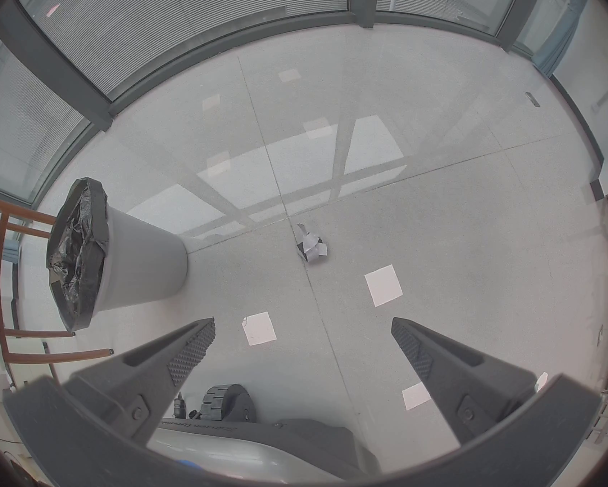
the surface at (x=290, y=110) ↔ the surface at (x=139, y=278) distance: 574 millimetres
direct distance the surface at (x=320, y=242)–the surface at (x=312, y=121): 351 millimetres
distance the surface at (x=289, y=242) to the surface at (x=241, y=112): 454 millimetres
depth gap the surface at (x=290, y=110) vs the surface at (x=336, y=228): 63 millimetres
